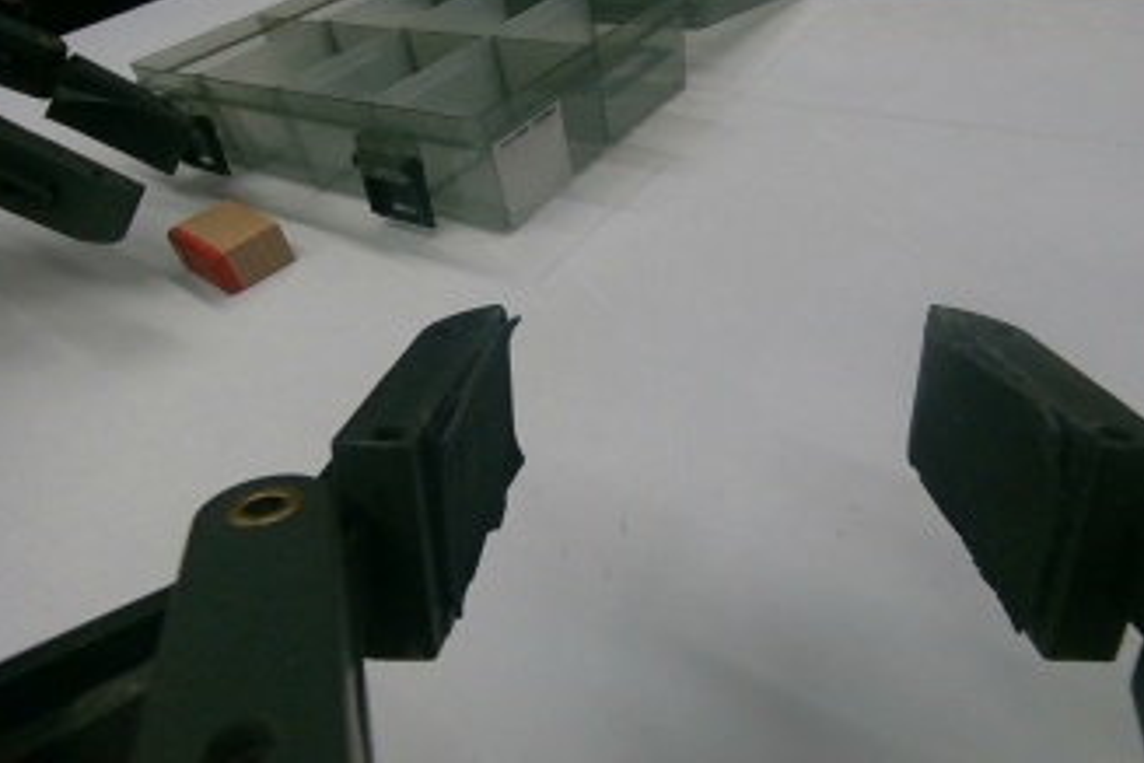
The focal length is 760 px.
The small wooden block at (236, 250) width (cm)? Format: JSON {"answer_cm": 3.3}
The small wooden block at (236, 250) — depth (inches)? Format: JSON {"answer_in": 9.4}
